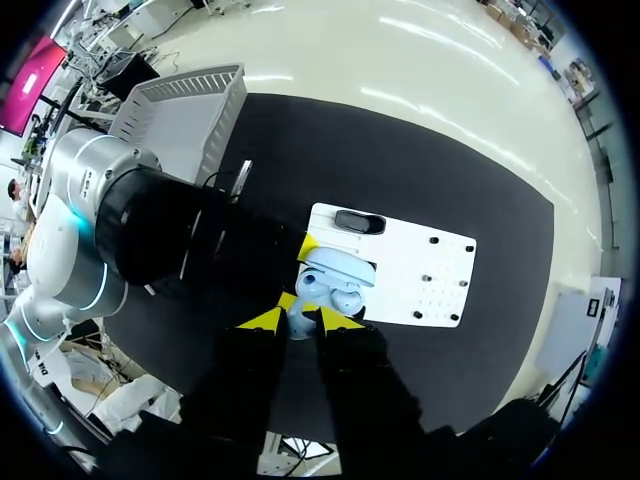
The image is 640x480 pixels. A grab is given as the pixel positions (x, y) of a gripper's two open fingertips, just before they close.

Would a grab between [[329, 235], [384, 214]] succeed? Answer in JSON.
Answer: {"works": true}

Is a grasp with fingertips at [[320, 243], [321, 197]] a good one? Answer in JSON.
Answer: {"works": false, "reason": "misses"}

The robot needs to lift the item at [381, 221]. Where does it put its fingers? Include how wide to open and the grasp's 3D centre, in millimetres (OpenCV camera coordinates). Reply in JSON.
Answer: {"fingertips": [[353, 240], [359, 208]], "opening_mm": 48, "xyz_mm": [71, -14, 301]}

